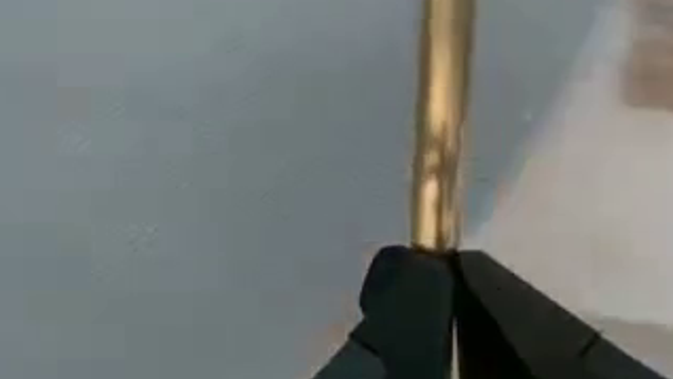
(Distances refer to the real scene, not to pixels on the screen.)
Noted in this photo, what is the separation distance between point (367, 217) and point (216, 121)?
0.037 meters

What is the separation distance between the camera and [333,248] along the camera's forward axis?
0.148 metres

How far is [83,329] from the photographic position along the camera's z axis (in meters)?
0.156

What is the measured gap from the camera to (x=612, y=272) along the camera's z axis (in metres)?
0.144

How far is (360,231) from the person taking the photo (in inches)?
5.79

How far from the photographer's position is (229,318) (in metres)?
0.153

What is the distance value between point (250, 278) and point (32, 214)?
1.92 inches

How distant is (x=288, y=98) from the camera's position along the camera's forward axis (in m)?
0.143

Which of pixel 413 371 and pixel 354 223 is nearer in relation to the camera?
pixel 413 371

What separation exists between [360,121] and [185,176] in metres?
0.039

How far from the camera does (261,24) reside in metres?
0.142

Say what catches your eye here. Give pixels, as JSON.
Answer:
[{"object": "gold utensil", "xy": [439, 214]}]

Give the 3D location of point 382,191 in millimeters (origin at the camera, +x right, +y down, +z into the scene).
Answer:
(10, 0, 145)

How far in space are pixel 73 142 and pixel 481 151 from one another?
86mm

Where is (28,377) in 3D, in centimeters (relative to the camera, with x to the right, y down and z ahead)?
(-6.8, 4.2, 16.0)

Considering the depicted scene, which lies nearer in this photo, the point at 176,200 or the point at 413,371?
the point at 413,371

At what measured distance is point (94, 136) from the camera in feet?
0.488

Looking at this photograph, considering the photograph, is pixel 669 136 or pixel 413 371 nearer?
pixel 413 371
